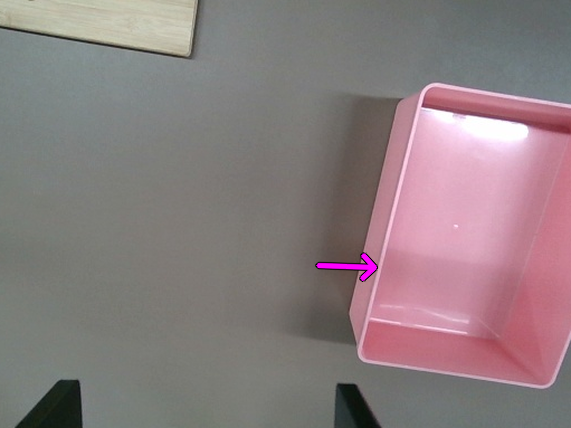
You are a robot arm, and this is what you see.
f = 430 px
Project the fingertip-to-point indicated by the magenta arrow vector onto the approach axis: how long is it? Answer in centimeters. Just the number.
34
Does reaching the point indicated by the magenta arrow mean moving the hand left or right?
right
